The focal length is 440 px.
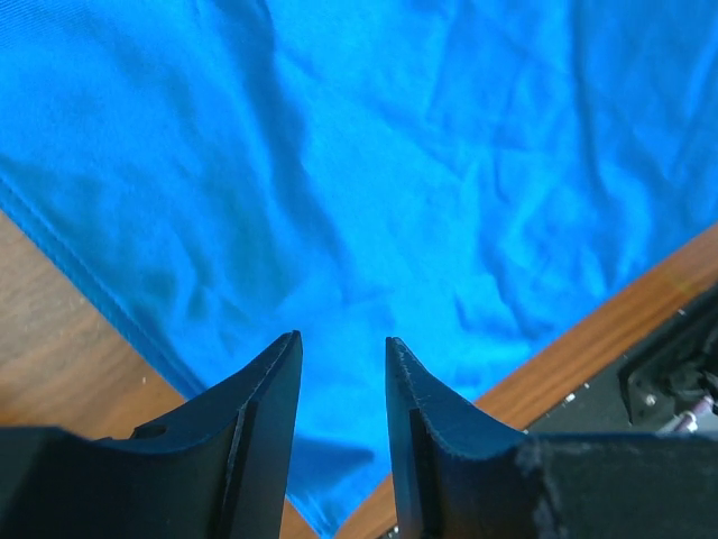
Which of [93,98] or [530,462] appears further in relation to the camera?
[93,98]

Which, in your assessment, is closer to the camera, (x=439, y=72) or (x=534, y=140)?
(x=439, y=72)

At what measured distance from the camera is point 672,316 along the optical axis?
13.35 inches

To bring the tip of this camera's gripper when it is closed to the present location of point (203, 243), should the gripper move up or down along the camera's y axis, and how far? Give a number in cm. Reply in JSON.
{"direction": "up", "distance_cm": 3.6}

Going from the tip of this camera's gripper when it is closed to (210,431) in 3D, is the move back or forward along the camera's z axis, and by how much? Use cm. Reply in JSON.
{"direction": "back", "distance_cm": 7.6}

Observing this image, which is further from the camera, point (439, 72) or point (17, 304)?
point (439, 72)

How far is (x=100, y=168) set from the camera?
0.492 ft

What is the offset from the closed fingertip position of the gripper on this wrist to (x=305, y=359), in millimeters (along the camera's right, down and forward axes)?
(-22, 18, 68)

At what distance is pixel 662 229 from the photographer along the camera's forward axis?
29.0cm

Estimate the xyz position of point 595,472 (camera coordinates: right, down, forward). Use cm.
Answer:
(1.7, 1.5, 3.2)

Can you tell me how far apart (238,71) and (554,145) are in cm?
16.0

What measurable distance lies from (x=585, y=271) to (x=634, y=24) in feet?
0.447

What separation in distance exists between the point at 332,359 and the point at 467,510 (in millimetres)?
177

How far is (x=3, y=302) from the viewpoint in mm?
154

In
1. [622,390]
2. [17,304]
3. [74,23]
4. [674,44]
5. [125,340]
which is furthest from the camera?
[622,390]

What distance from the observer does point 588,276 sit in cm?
27.8

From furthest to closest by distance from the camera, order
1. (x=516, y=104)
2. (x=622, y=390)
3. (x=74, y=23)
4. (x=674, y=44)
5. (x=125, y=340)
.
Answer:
(x=622, y=390) → (x=674, y=44) → (x=516, y=104) → (x=125, y=340) → (x=74, y=23)

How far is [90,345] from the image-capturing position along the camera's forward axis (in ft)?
0.564

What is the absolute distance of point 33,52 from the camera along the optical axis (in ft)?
0.431

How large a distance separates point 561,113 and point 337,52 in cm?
12.2

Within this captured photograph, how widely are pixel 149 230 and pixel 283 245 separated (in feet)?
0.171

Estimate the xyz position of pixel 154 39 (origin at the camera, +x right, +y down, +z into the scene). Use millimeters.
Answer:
(-70, -77, 142)

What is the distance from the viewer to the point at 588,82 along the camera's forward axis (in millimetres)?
219

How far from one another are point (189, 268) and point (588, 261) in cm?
23.1

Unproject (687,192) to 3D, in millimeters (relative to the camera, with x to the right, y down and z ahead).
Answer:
(211, -53, 285)

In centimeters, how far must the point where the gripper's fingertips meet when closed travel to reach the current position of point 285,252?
6.0

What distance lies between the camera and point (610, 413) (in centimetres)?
35.2
